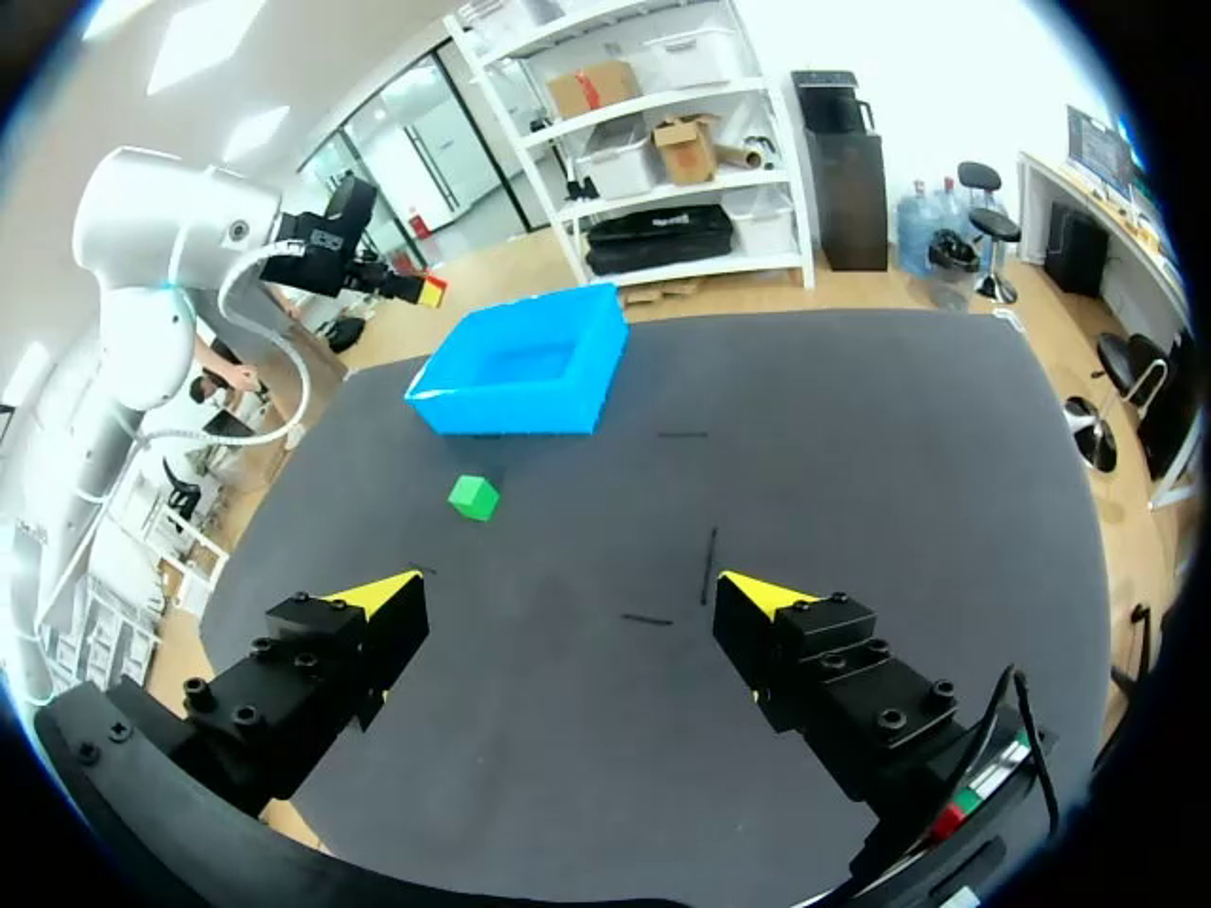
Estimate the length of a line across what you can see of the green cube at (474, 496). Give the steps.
Real size ≈ 4.6 cm
Edge pixels: (455, 482), (493, 511)
Apparent size = √((493 − 455)² + (511 − 482)²) = 48 px
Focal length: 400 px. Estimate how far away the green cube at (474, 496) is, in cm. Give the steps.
Depth = focal length × real size ÷ apparent size = 400 × 4.6 ÷ 48 = 38.3 cm
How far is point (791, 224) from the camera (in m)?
1.40
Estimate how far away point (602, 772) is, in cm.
18.7
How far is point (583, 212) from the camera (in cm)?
159.7
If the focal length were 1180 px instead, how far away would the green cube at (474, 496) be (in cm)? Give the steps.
Depth = focal length × real size ÷ apparent size = 1180 × 4.6 ÷ 48 = 113.1 cm
